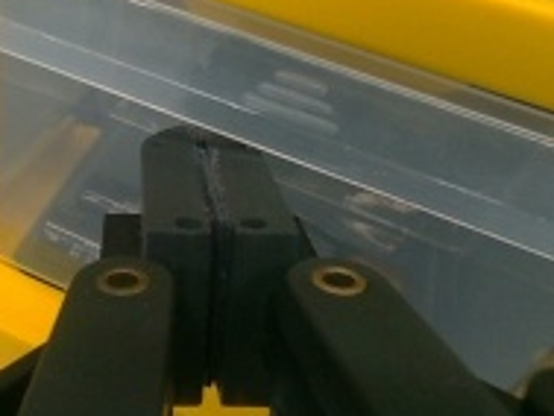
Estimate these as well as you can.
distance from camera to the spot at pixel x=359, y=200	9.7 centimetres.
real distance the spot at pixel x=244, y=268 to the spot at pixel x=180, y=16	3.6 centimetres.
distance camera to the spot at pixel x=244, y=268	7.9 centimetres.
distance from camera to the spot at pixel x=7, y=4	8.9 centimetres.
